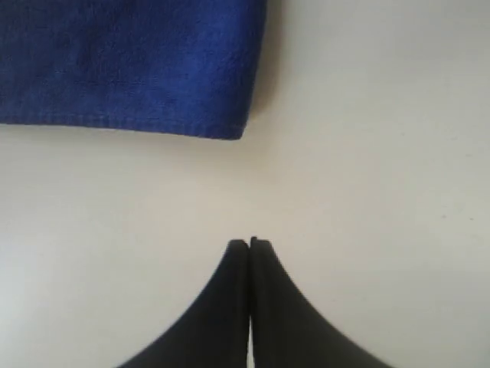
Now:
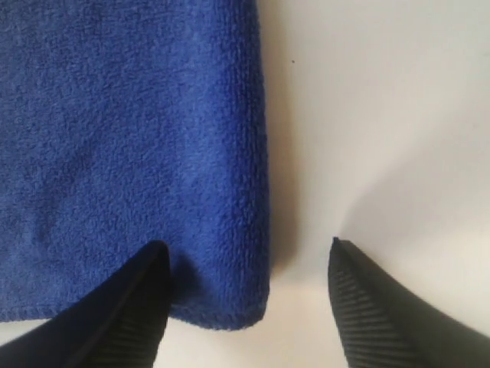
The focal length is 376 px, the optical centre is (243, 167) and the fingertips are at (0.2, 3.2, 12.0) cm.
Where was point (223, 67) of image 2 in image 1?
out of view
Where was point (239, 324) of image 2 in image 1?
[220, 135]
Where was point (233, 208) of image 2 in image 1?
[239, 53]
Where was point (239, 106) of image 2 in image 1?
out of view
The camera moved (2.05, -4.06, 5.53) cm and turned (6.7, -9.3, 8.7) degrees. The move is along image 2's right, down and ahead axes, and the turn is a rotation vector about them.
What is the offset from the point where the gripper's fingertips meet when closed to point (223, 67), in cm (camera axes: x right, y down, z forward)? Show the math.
In image 1: out of view, so can't triangulate
Estimated depth ≈ 10.4 cm
Right of the camera = (x - centre x) × depth / focal length = (223 - 243) × 10.4 / 376 = -0.6 cm
Down from the camera = (y - centre y) × depth / focal length = (67 - 167) × 10.4 / 376 = -2.8 cm
Offset = (right, down, depth) - fingertips = (-0.6, -2.8, 10.4) - (0.2, 3.2, 12.0) = (-0.8, -6.0, -1.6) cm
Between the fingers? no
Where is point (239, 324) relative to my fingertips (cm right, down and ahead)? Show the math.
In image 1: (220, 135)
Lens distortion: small
Without the rotation = (220, 135) rotated by (-6.7, 9.3, -8.7) degrees = (280, 178)
Disparity in y = 178 - 324 = -146 px
Pixels from centre = 178 - 167 = 11 px
Depth = (focal length × move down - pixels from centre × move ahead) / disparity = (376 × (-4.06) - 11 × 5.53) / (-146) = (-1526.56 - 60.83) / (-146) = -1587.39 / (-146) = 10.9 cm
Right of the camera = (x - centre x) × depth / focal length = (239 - 243) × 10.9 / 376 = -0.1 cm
Down from the camera = (y - centre y) × depth / focal length = (324 - 167) × 10.9 / 376 = 4.6 cm
Offset = (right, down, depth) - fingertips = (-0.1, 4.6, 10.9) - (0.2, 3.2, 12.0) = (-0.3, 1.4, -1.1) cm
Between the fingers? yes
